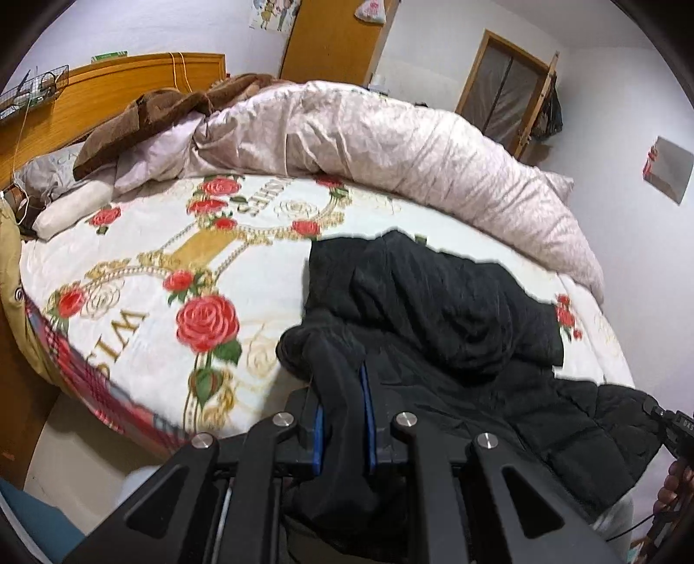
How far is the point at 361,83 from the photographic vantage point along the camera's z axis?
70.15 inches

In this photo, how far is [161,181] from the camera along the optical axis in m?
0.576

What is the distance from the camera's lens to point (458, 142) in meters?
0.722

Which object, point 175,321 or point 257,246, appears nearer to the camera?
point 175,321

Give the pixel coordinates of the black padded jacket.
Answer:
(456, 313)

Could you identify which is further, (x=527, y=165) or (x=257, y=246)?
(x=527, y=165)

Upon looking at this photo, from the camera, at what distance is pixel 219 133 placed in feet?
1.882

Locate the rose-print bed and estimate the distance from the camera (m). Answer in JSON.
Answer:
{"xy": [130, 269], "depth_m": 0.347}

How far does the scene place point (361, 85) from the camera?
1800mm

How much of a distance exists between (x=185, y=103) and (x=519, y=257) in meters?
1.089

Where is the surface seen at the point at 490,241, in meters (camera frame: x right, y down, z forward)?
(0.485, -0.189, 0.770)

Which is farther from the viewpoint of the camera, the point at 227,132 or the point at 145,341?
the point at 227,132

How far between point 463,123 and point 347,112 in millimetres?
498

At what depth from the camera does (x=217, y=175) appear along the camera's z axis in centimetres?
64.9

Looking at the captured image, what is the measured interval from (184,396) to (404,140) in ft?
2.666

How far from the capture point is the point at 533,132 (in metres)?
1.558

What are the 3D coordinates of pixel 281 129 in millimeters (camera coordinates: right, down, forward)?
(-175, -478, 631)

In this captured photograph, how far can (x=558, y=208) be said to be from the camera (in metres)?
0.693

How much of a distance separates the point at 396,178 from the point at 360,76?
72.99 inches
